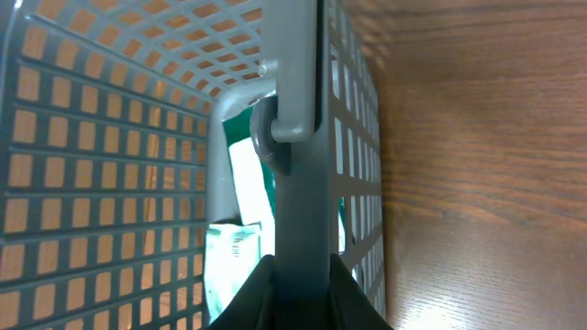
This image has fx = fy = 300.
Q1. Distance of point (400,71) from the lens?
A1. 34 cm.

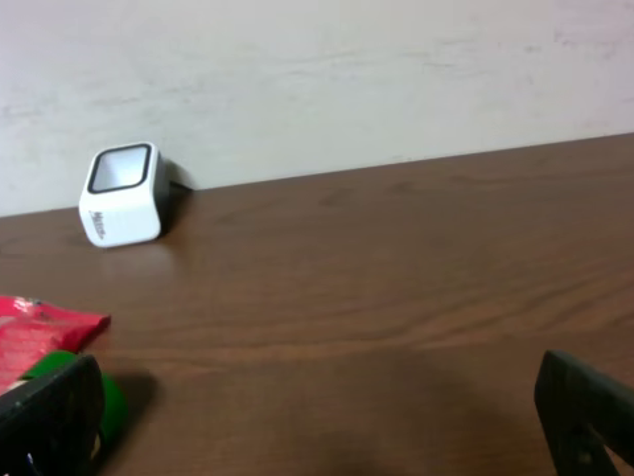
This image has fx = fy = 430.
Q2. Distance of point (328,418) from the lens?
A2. 27 cm.

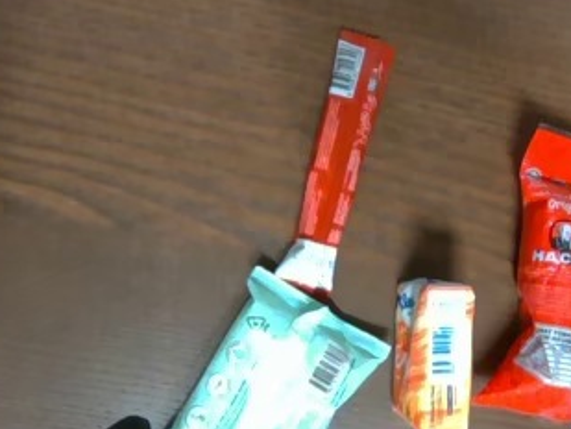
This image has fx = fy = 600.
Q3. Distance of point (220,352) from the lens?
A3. 32 cm.

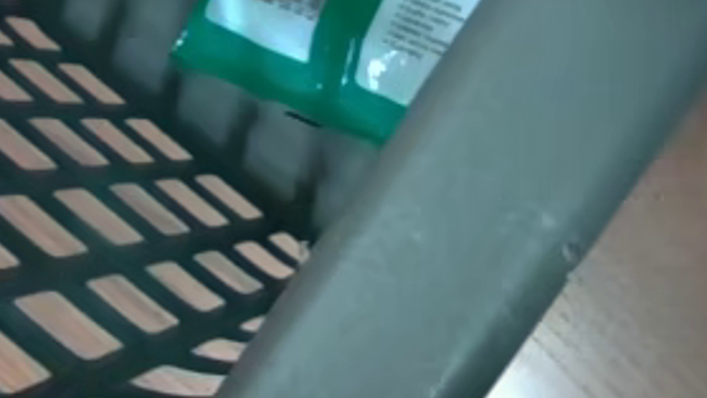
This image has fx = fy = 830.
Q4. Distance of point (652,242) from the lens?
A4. 31 cm.

